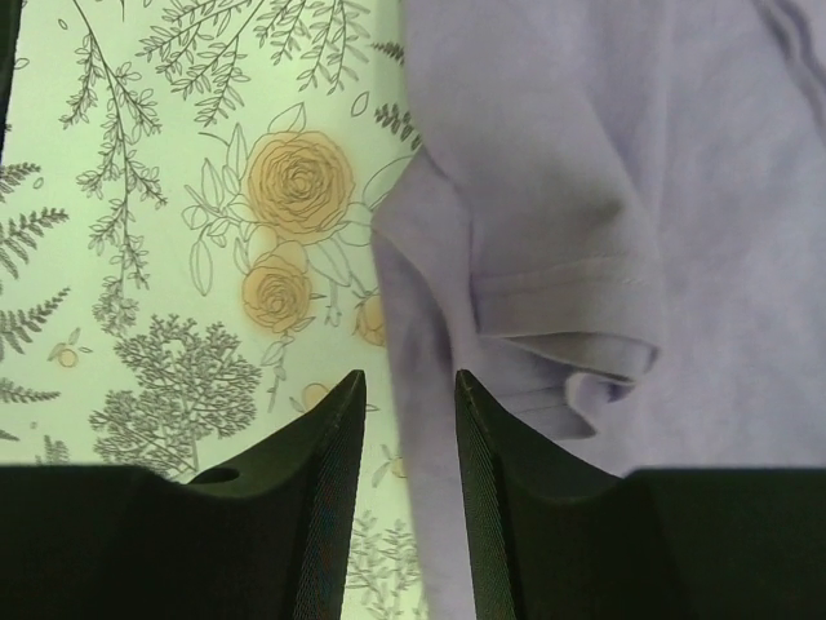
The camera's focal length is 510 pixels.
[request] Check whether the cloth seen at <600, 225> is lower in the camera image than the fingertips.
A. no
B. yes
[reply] A.
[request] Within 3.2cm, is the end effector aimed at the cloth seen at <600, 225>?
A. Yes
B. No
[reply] B.
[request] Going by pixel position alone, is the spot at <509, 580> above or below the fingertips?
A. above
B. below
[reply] B.
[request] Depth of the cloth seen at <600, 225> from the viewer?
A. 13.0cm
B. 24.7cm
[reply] A.
